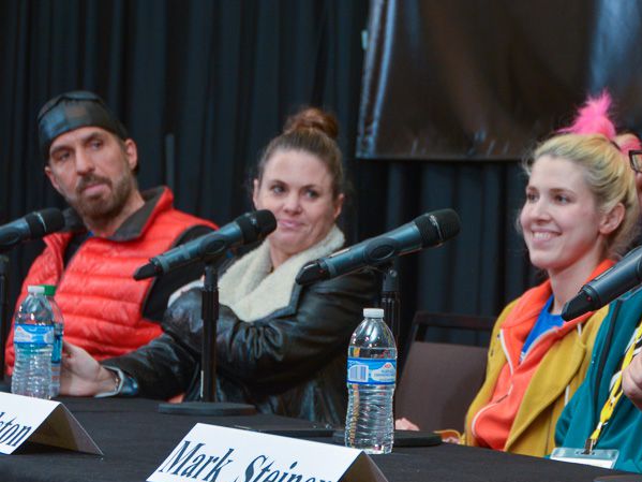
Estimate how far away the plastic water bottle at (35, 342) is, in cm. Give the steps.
Edge pixels: (33, 285), (32, 397)
Actual size parallel to the image plane ≈ 17.3 cm
Size in the image = √((33 − 32)² + (397 − 285)²) = 112 px
Focal length ≈ 5090 px
Distance = focal length × actual size / size in the image = 5090 × 17.3 / 112 = 786.2 cm
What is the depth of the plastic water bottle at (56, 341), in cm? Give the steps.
Edge pixels: (51, 284), (58, 395)
Actual size parallel to the image plane ≈ 17.2 cm
Size in the image = √((58 − 51)² + (395 − 284)²) = 111 px
Distance = focal length × actual size / size in the image = 5090 × 17.2 / 111 = 788.7 cm
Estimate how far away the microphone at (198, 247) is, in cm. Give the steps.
Edge pixels: (136, 279), (273, 214)
Actual size parallel to the image plane ≈ 23.0 cm
Size in the image = √((273 − 136)² + (279 − 214)²) = 152 px
Distance = focal length × actual size / size in the image = 5090 × 23.0 / 152 = 770.2 cm
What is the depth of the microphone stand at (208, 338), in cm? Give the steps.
Edge pixels: (206, 265), (241, 415)
Actual size parallel to the image plane ≈ 23.3 cm
Size in the image = √((241 − 206)² + (415 − 265)²) = 154 px
Distance = focal length × actual size / size in the image = 5090 × 23.3 / 154 = 770.1 cm
